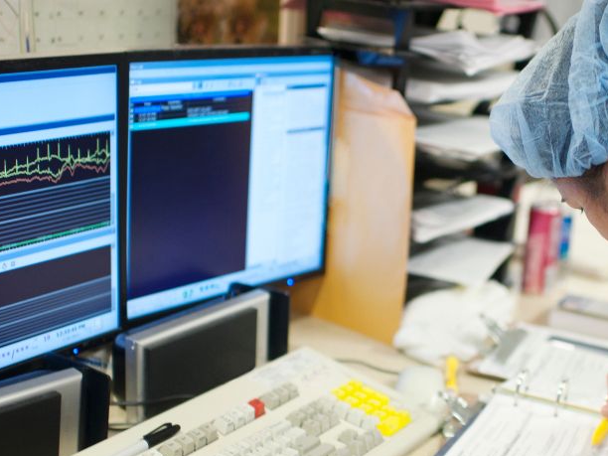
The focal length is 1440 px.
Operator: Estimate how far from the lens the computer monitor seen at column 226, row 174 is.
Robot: 1.660m.
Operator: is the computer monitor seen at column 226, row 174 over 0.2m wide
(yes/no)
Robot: yes
